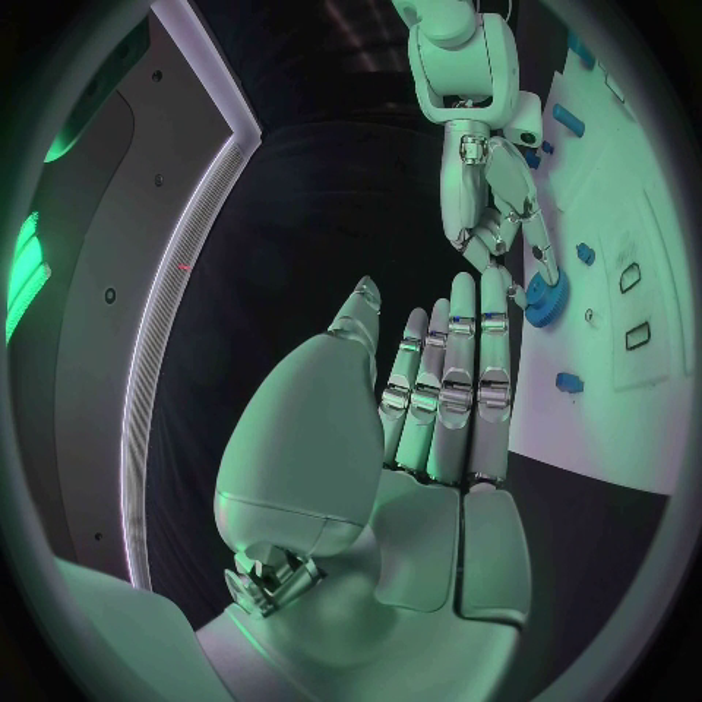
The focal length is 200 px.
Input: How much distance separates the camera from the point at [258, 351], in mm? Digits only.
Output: 659
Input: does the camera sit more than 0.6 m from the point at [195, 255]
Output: yes
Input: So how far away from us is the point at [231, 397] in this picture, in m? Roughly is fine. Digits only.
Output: 0.65
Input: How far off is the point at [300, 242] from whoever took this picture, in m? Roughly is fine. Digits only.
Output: 0.71
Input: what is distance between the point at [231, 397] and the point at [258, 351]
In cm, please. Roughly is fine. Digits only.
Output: 18
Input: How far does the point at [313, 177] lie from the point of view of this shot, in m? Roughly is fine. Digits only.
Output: 0.79
